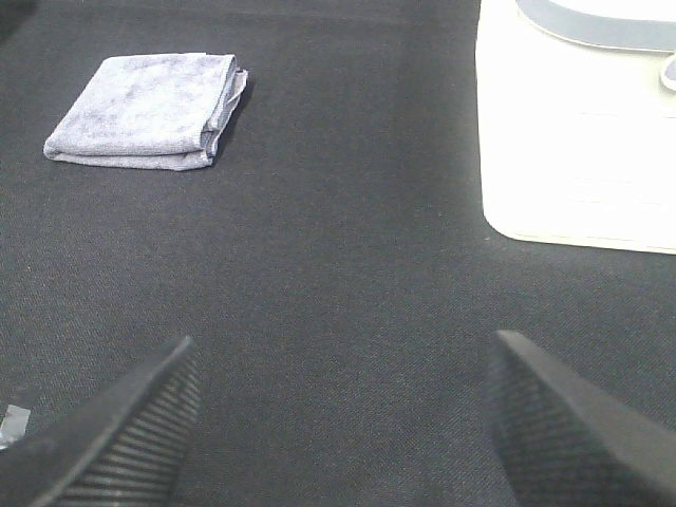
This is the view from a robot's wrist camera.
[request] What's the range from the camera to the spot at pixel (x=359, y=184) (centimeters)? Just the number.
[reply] 50.2
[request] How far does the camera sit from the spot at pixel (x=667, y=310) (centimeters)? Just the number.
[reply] 40.8
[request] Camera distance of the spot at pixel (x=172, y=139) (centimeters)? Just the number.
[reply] 50.9
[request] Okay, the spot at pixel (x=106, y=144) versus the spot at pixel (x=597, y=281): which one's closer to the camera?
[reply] spot at pixel (x=597, y=281)
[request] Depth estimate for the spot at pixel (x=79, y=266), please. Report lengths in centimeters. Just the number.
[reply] 45.0
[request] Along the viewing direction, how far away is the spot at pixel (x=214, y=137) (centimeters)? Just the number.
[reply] 52.9
